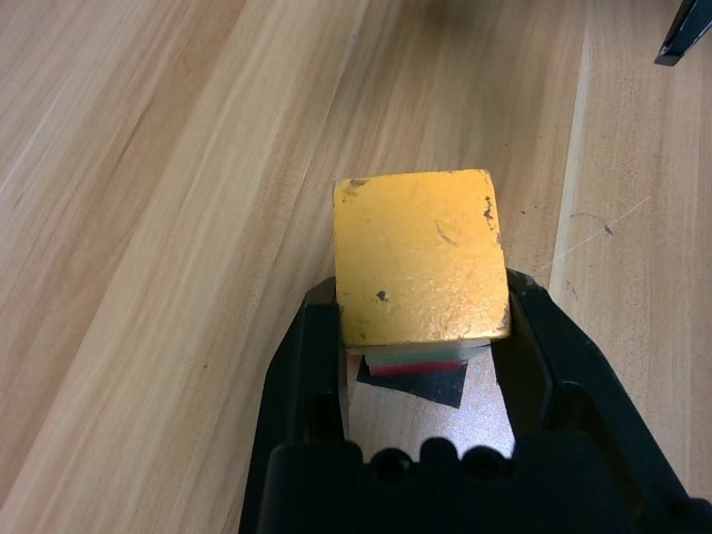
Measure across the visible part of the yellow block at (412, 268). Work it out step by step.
Real span ≈ 4.1 cm
Edges: (336, 275), (505, 260)
Span in the image = √((505 − 336)² + (275 − 260)²) = 170 px
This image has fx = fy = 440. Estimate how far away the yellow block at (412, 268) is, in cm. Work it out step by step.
Distance from the camera = focal length × real span / span in the image = 440 × 4.1 / 170 = 10.6 cm
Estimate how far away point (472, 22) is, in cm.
26.9
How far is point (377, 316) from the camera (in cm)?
10.5
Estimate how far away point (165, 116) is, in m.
0.258
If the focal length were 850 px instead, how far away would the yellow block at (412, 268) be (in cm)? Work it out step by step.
Distance from the camera = focal length × real span / span in the image = 850 × 4.1 / 170 = 20.5 cm
